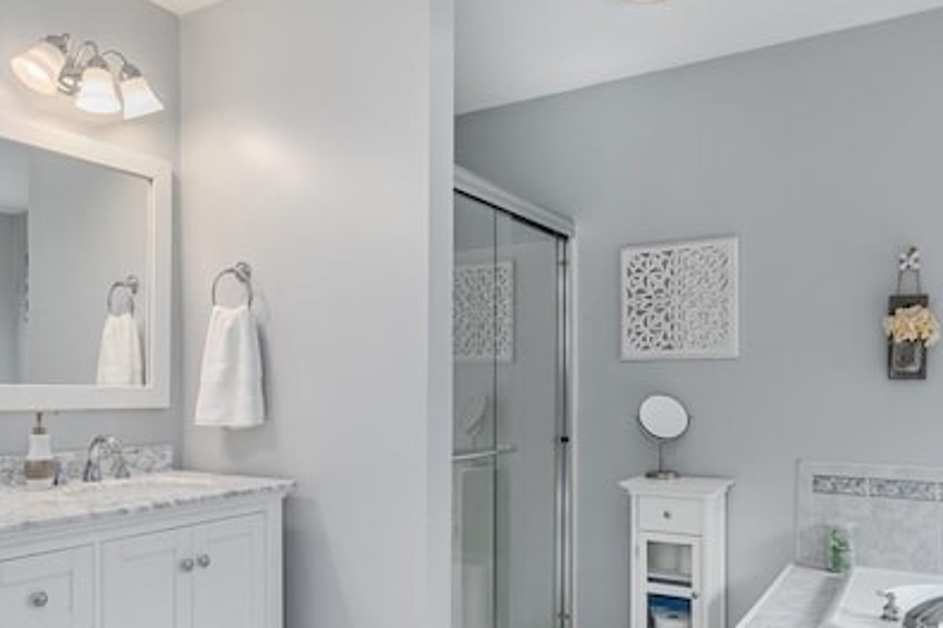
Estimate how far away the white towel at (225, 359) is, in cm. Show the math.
Edge pixels: (231, 306), (231, 429)
Real size ~ 38.6 cm
Size in pixels = 429 - 306 = 123 px
Focal length ~ 770 px
Distance = focal length * real size / size in pixels = 770 * 38.6 / 123 = 241.6 cm
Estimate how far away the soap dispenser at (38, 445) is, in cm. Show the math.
Edge pixels: (40, 412), (40, 484)
Real size ~ 20.7 cm
Size in pixels = 484 - 412 = 72 px
Distance = focal length * real size / size in pixels = 770 * 20.7 / 72 = 221.4 cm
